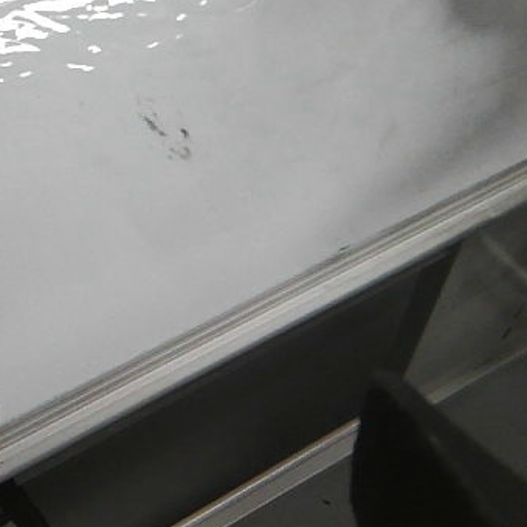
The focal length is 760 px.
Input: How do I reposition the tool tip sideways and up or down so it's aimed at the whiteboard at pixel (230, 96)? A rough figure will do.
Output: 23 mm to the right, 8 mm up
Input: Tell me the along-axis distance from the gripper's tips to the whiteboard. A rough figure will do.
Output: 191 mm
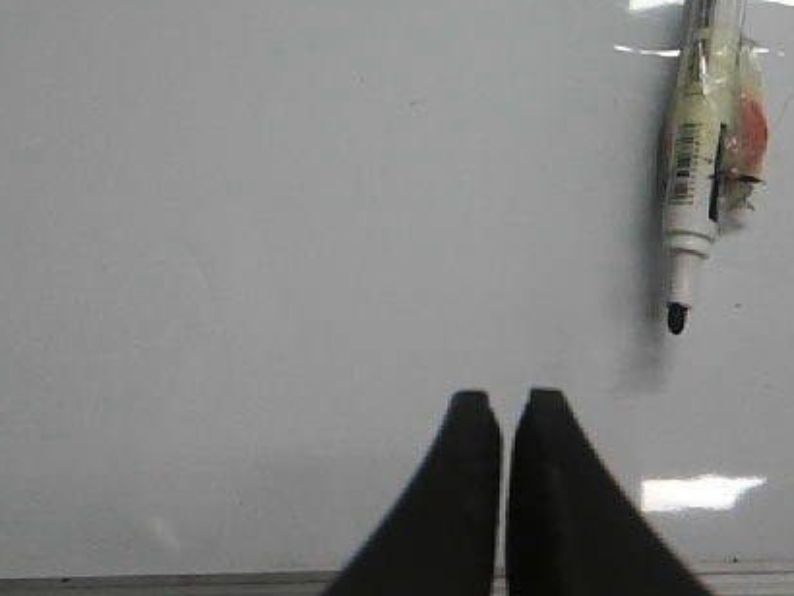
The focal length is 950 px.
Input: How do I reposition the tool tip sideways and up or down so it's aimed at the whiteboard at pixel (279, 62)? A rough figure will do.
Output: 68 mm to the left, 4 mm up
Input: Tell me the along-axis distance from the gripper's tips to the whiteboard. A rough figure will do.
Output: 197 mm
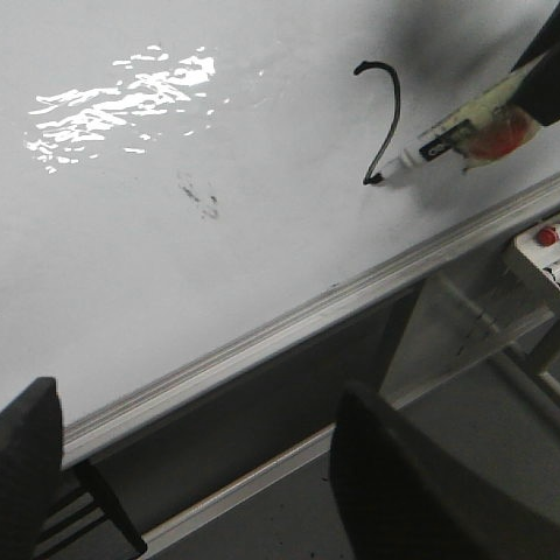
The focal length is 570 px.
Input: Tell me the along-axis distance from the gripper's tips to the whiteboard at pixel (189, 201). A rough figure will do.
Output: 179 mm
